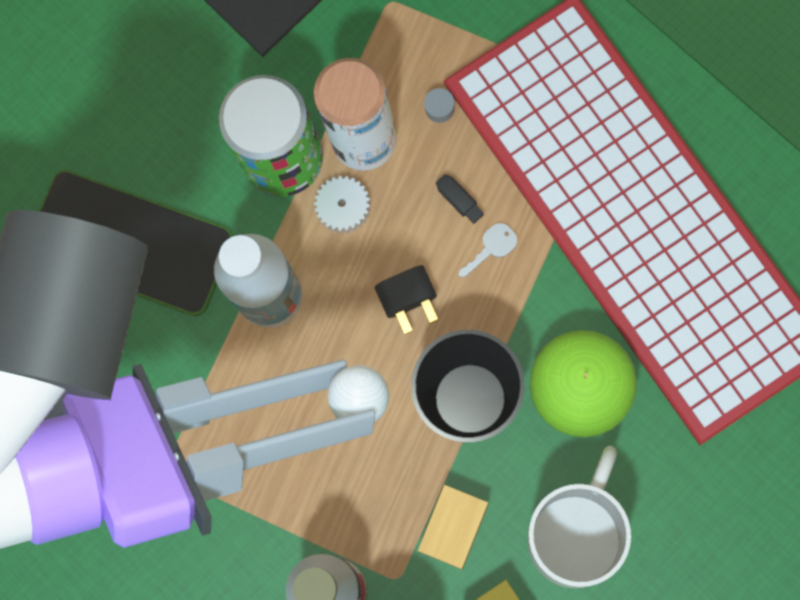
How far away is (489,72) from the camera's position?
1349mm

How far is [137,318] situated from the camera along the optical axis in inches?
53.08

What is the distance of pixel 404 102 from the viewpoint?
1366mm

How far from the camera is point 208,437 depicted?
4.350 ft

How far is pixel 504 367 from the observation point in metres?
1.275

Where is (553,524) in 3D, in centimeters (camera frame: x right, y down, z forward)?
(11.9, 17.4, 129.2)

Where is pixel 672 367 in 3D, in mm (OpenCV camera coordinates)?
(212, 53, 1295)

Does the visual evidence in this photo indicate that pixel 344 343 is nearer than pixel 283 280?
No

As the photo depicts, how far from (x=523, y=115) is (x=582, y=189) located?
77 mm

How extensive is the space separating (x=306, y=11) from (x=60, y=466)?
0.439 m

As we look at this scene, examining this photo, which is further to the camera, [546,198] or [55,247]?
[546,198]

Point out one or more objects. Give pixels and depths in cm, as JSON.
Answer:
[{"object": "bottle", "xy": [258, 280], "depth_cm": 121.5}, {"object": "plug", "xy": [459, 198], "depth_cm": 133.6}]

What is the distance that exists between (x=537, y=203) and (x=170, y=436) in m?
0.426

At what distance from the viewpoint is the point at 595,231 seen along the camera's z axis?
131.9 cm

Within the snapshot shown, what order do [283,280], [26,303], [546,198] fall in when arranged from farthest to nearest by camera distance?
[546,198] > [283,280] > [26,303]

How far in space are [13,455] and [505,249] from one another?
505 mm

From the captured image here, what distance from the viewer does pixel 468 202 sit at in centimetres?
133.5

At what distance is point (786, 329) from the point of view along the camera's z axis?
1295 mm
